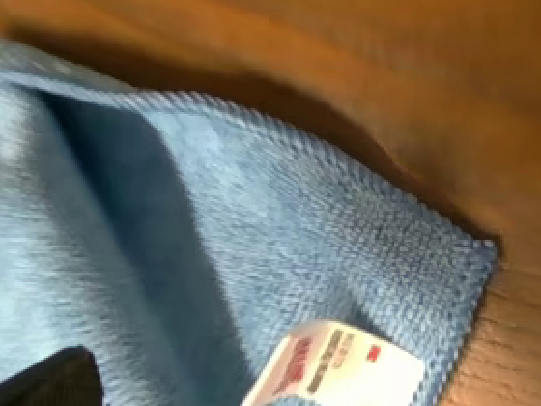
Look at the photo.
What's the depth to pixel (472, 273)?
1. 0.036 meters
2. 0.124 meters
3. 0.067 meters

2.

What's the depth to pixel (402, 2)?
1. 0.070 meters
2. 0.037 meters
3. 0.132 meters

3.

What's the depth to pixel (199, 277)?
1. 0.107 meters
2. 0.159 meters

2.

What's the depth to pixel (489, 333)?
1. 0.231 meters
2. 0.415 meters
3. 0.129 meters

3.

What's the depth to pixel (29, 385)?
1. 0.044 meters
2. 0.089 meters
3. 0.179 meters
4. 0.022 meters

2.

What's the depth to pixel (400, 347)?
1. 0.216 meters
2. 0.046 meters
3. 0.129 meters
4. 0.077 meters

3.

